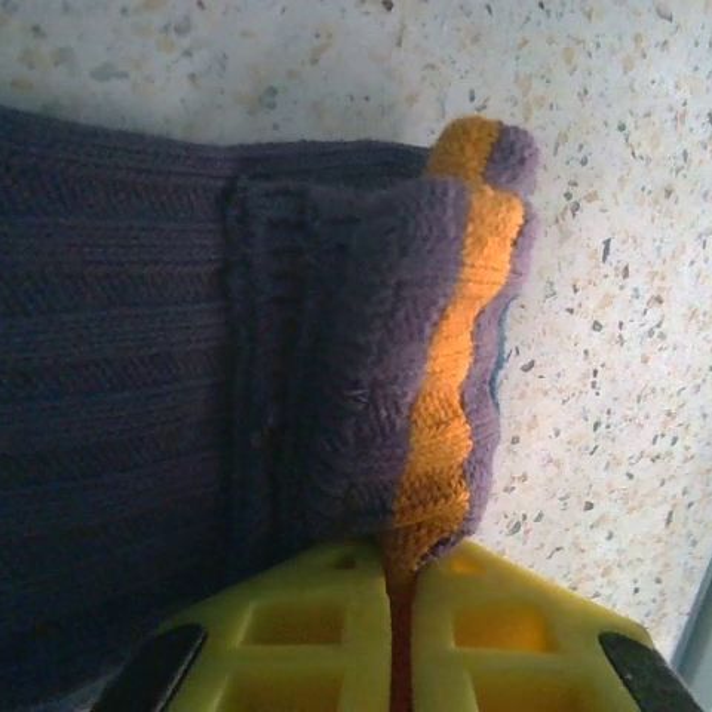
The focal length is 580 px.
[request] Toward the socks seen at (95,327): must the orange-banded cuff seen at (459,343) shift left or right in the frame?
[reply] left
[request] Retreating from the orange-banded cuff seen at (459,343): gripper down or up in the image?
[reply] down
